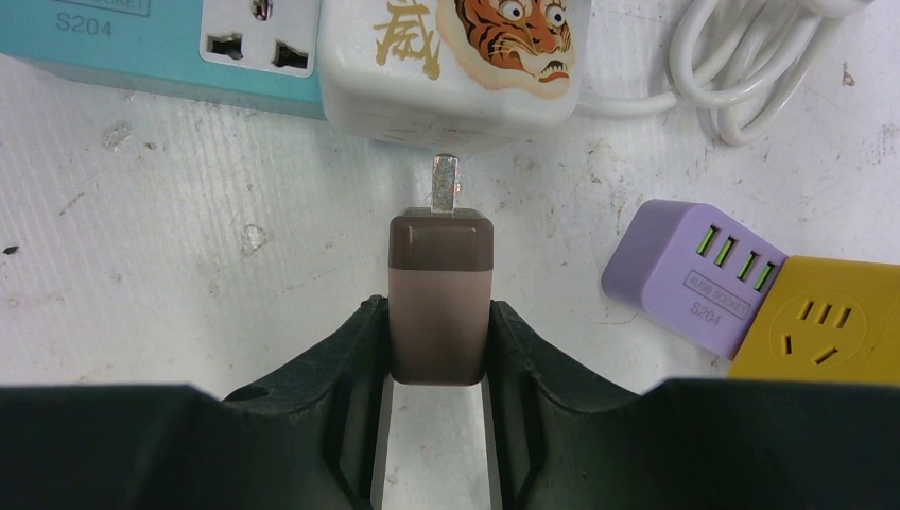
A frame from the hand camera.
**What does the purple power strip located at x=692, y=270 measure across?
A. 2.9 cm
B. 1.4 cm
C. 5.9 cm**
C.

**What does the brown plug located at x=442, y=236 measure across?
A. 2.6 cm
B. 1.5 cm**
A.

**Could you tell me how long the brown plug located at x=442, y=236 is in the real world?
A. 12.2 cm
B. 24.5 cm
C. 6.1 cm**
C.

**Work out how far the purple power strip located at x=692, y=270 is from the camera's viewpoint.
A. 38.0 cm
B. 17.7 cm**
B.

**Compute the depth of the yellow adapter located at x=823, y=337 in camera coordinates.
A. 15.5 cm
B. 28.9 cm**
A.

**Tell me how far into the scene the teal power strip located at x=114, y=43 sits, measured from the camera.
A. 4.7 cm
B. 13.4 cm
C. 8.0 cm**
B.

